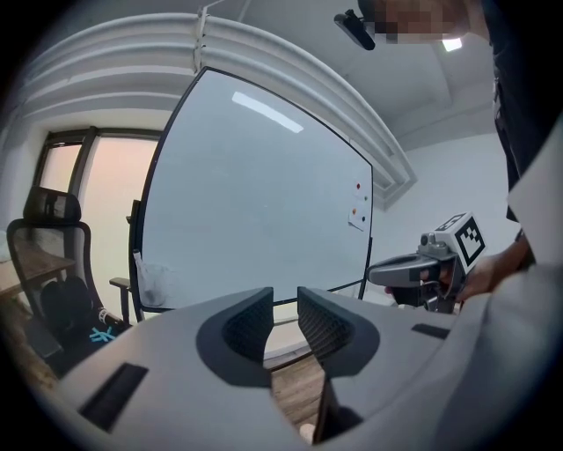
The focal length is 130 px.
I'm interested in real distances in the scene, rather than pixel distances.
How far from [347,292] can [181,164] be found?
1223 millimetres

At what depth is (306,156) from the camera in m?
0.534

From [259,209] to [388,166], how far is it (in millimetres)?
1705

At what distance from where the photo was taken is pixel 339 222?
65.5 centimetres

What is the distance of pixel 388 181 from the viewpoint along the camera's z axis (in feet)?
5.074

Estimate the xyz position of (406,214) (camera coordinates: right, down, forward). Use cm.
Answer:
(166.7, -13.1, 141.9)

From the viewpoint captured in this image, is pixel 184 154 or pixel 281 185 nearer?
pixel 184 154

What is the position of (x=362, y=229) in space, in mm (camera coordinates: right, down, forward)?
(513, 35, 789)

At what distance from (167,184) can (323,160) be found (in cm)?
62.4

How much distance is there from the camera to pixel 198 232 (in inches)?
13.37

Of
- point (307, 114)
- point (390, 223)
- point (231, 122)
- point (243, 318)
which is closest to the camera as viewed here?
point (243, 318)

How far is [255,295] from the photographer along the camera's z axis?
9.3 centimetres

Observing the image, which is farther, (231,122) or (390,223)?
(390,223)

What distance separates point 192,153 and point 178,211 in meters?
0.175

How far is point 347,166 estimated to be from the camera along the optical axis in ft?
2.285

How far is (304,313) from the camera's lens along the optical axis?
9.4 centimetres

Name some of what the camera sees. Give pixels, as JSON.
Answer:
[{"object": "clear cup", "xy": [154, 284]}]

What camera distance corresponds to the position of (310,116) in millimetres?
549
